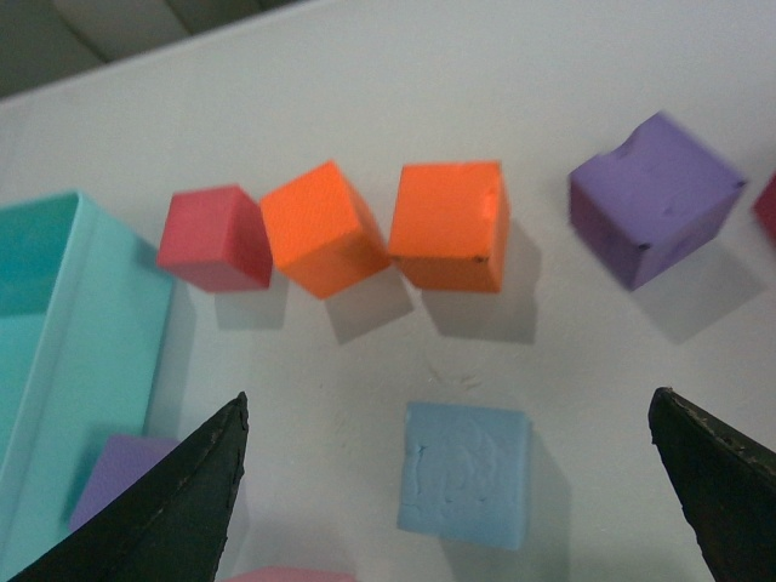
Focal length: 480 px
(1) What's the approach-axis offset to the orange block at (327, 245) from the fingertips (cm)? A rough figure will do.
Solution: About 20 cm, forward only.
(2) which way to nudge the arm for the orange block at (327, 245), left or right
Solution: Going by the photo, left.
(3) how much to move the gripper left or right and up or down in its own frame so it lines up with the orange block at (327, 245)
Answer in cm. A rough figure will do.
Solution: In gripper coordinates, pointing the fingers straight at the orange block at (327, 245) calls for a shift of 5 cm to the left and 5 cm down.
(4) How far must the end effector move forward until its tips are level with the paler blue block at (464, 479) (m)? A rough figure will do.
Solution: 0.08 m in the pointing direction.
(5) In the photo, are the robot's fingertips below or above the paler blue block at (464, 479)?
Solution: In the photo, the robot's fingertips are above the paler blue block at (464, 479).
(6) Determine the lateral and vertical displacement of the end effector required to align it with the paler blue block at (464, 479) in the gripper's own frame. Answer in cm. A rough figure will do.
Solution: Go 3 cm to the right and 12 cm down.
